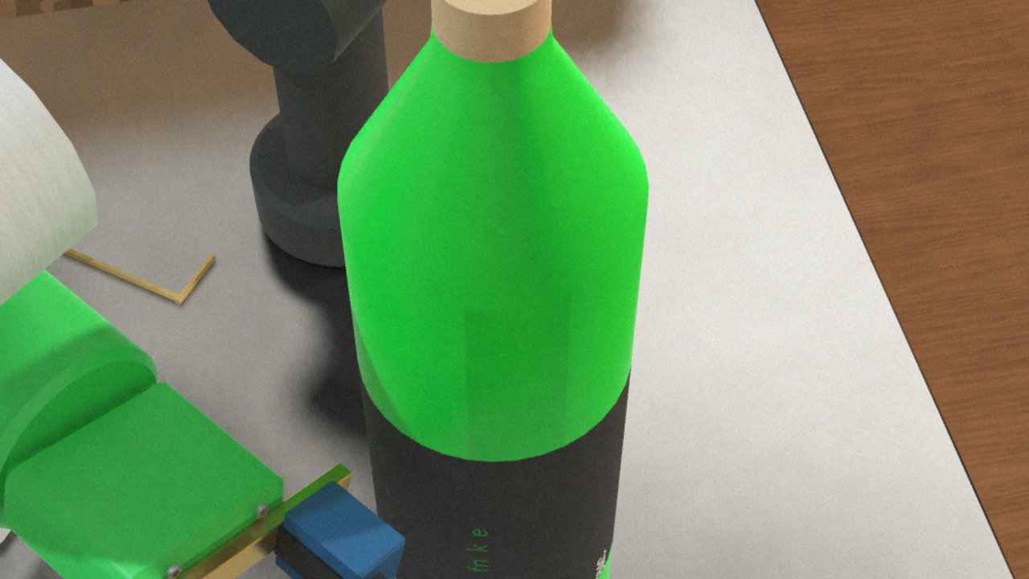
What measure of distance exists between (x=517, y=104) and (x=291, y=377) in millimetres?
317

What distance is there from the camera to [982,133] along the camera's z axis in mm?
2071

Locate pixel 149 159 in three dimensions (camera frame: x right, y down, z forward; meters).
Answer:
(-0.174, -0.062, 0.777)

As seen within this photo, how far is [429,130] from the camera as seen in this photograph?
0.419 metres

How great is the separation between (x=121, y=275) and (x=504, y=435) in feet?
1.003

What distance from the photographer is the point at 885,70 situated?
213.9 centimetres

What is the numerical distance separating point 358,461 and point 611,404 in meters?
0.198

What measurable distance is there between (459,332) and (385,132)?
0.058m

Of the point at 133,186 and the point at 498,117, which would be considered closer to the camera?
the point at 498,117

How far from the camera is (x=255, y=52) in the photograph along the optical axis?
2.131 feet

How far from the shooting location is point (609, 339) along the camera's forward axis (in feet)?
1.547

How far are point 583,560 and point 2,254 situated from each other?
0.789ft

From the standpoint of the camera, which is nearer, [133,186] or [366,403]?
[366,403]

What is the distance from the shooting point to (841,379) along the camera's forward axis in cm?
70.1

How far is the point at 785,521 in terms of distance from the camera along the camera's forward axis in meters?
0.659

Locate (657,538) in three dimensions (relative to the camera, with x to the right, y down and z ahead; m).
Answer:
(0.058, 0.100, 0.654)

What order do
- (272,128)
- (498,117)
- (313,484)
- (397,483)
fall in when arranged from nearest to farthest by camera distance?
1. (498,117)
2. (313,484)
3. (397,483)
4. (272,128)

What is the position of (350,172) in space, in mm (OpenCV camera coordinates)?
(-46, -32, 452)

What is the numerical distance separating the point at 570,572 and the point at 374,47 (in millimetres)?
232

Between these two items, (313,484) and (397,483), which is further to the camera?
(397,483)

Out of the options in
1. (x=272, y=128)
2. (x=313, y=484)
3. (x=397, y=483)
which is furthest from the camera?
(x=272, y=128)

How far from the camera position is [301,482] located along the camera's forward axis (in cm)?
66.9

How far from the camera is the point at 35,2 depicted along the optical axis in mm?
998
